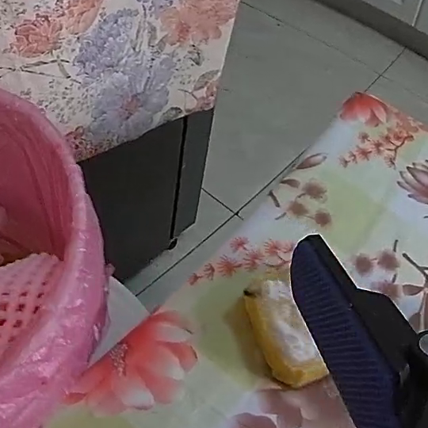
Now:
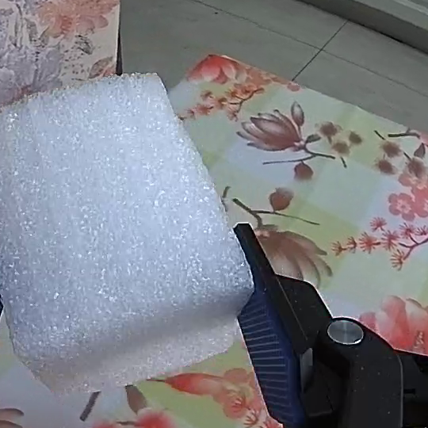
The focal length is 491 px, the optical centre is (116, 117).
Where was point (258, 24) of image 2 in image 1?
[320, 41]
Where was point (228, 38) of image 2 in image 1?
[291, 53]
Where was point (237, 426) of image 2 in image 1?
out of view
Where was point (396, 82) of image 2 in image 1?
out of view
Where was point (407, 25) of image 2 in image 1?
out of view
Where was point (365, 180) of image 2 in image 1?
out of view
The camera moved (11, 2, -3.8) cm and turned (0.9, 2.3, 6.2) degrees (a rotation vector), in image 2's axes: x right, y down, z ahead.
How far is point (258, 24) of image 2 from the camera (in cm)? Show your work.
In image 1: (320, 41)
Lens distortion: too large to triangulate
Depth ≈ 163.3 cm
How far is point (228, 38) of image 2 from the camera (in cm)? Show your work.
In image 1: (291, 53)
Lens distortion: too large to triangulate
Depth ≈ 157.6 cm
